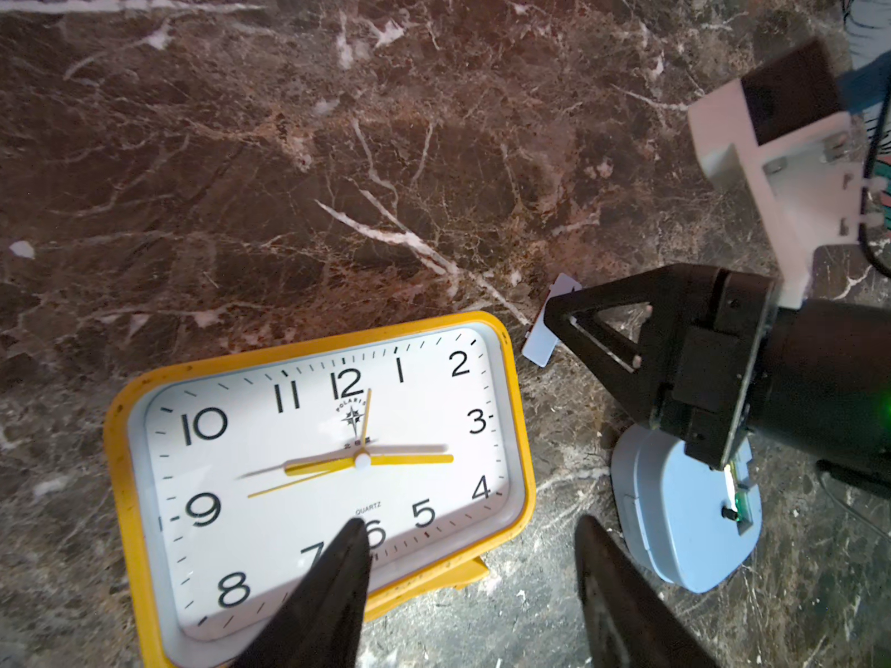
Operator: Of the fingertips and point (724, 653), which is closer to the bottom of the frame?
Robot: point (724, 653)
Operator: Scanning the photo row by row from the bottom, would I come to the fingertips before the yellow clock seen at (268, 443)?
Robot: yes
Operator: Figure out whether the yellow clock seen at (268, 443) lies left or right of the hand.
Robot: left
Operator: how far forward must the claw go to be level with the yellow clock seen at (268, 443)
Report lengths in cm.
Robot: 4.4
